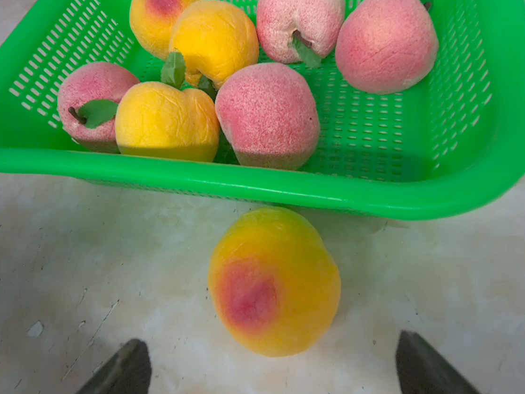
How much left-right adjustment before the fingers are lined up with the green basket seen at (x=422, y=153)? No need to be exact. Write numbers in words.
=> right by one hundred thirteen millimetres
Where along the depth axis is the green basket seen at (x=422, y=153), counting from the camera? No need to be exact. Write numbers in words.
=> two hundred forty-four millimetres
